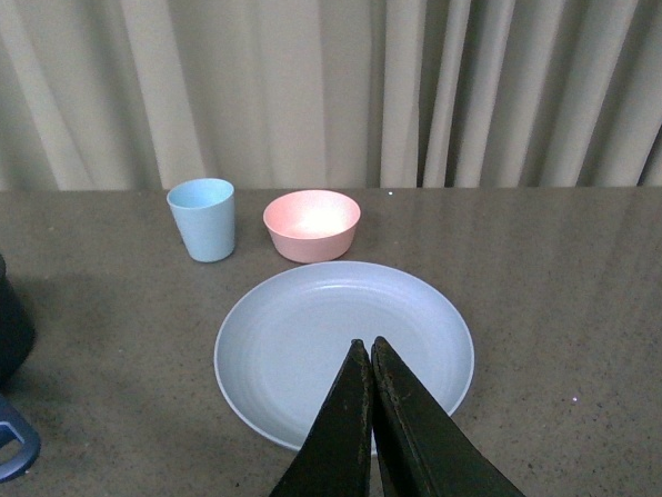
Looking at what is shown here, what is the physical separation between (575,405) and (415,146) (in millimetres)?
427

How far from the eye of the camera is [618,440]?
337 mm

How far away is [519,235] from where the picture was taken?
59.3 centimetres

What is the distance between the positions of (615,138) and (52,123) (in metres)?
0.851

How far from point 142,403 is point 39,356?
0.423 ft

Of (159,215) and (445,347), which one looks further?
(159,215)

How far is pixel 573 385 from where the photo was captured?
381mm

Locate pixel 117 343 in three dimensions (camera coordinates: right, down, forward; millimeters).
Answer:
(-209, 93, 431)

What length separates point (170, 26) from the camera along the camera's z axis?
22.31 inches

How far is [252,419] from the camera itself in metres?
0.331

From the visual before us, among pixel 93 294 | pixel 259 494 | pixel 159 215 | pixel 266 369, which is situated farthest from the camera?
pixel 159 215

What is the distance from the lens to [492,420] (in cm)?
35.1

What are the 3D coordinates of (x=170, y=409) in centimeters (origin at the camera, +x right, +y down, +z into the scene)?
(-13.4, 13.4, 36.6)

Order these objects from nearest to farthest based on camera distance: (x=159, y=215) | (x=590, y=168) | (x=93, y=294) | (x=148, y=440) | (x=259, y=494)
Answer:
(x=259, y=494), (x=148, y=440), (x=93, y=294), (x=159, y=215), (x=590, y=168)

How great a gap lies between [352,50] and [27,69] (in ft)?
1.473

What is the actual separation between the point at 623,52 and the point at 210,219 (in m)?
0.596

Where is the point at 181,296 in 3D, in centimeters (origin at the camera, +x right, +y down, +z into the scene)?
(-16.6, 5.3, 49.2)

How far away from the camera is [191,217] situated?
1.631 feet

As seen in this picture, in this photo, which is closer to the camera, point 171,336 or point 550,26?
point 171,336

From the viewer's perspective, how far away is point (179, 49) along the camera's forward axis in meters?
0.587

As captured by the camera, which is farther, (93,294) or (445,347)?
(93,294)

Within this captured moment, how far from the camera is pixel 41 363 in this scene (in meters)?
0.410

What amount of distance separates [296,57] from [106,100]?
0.294 meters
